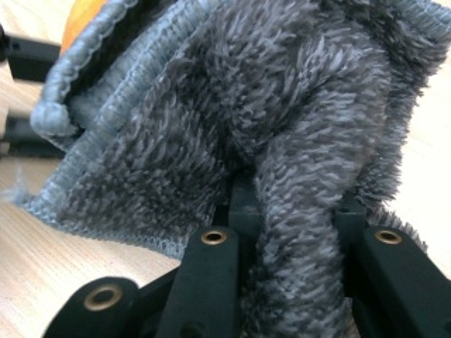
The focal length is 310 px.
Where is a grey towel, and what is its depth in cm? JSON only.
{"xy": [240, 106], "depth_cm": 9.1}
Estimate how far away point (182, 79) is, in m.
0.091
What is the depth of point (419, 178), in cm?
19.2
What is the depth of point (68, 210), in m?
0.085
